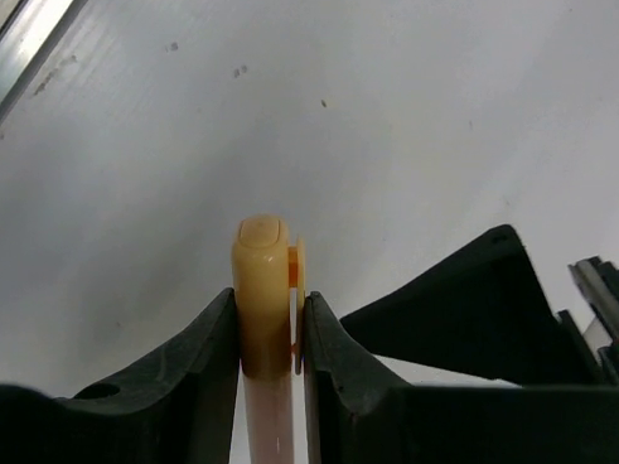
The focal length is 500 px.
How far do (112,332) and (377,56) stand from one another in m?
0.244

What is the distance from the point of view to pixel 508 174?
0.459 meters

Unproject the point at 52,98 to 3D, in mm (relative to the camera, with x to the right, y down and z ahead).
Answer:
(-124, -64, 232)

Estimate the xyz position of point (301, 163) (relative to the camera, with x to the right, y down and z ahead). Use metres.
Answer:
(-0.005, -0.045, 0.326)

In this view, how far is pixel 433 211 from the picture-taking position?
1.363ft

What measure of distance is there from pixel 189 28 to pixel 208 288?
0.155 metres

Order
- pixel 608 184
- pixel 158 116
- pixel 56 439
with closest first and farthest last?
1. pixel 56 439
2. pixel 158 116
3. pixel 608 184

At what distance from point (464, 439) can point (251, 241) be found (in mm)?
93

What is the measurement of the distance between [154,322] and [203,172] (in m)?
0.098

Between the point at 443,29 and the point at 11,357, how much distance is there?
347mm

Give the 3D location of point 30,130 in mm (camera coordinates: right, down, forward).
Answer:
(-134, -49, 231)

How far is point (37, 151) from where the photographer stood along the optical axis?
9.29 inches

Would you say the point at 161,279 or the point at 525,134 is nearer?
the point at 161,279

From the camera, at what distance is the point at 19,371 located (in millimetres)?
265

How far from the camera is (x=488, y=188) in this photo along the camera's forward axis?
449 millimetres

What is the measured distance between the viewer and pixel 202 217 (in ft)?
0.976

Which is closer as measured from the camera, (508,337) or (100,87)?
(508,337)

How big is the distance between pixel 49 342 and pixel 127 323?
0.044 m

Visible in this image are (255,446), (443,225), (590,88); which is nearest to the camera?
(255,446)

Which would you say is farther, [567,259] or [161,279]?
[567,259]

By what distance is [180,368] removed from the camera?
86mm

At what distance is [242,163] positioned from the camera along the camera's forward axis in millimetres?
301

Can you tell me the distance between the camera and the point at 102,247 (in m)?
0.270
